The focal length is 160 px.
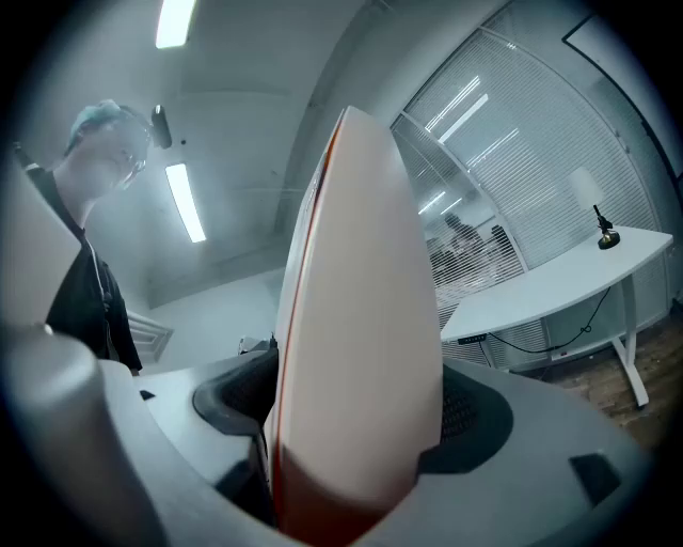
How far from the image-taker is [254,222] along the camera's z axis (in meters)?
2.705

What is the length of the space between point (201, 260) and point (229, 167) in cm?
197.4

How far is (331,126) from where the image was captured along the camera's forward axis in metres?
1.534

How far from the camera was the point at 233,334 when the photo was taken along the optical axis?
2342mm

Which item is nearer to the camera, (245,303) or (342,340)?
(342,340)

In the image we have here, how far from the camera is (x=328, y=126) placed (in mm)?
1563

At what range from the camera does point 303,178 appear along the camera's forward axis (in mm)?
2237

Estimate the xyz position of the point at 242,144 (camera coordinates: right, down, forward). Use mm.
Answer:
(-1161, -1501, 1382)

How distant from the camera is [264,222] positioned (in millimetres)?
2848

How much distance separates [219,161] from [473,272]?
281.9 cm

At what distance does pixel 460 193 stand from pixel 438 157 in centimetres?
32.5

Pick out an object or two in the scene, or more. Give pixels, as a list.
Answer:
- board (358, 319)

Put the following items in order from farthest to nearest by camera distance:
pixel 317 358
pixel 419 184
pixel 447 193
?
pixel 419 184 → pixel 447 193 → pixel 317 358

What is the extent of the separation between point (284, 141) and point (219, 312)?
9.367 feet

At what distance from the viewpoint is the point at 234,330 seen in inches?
93.51

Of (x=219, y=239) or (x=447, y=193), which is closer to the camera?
(x=447, y=193)

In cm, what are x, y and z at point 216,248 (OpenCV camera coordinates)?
(-248.0, -50.5, 264.6)

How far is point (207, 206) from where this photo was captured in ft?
5.973
